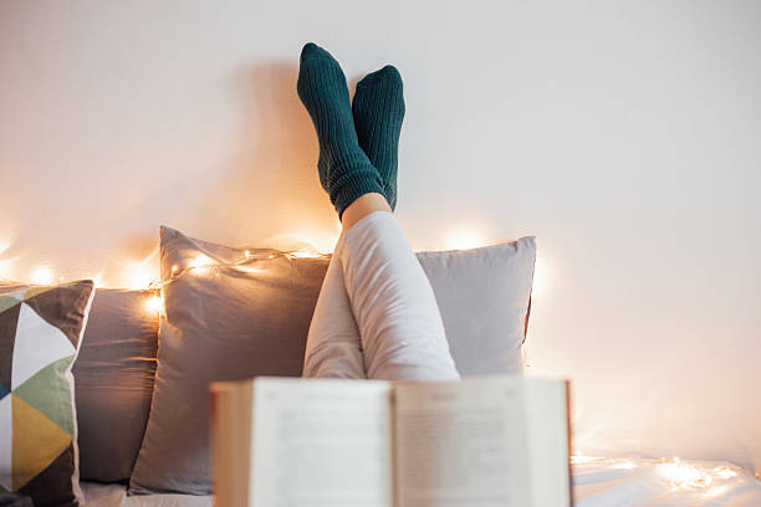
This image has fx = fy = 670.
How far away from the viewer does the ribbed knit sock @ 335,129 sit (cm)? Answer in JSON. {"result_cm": 101.6}
